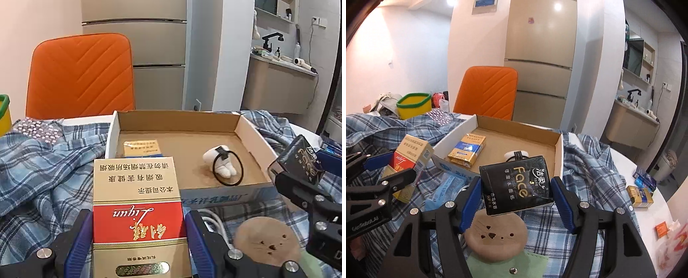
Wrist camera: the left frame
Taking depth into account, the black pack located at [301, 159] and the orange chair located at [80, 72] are 0.60m apart.
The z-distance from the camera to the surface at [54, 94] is 0.56m.
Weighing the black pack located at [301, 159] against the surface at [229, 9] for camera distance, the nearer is the black pack located at [301, 159].
